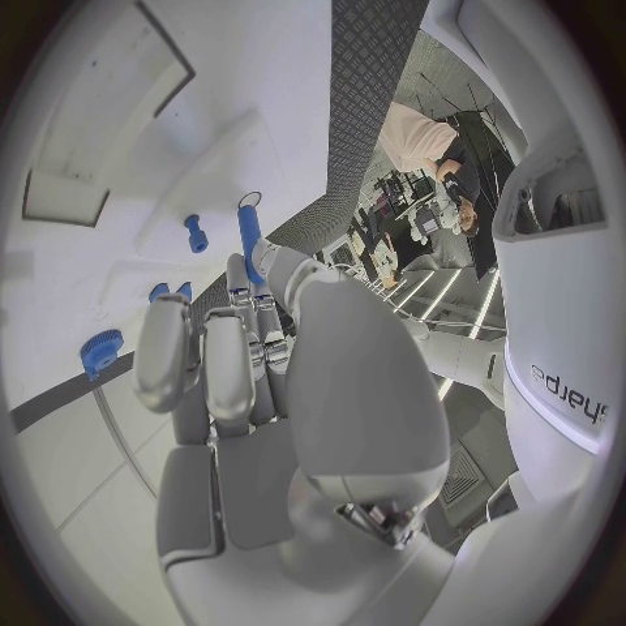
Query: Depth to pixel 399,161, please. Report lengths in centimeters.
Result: 103.3 centimeters.
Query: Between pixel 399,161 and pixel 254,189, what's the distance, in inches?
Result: 56.8 inches.
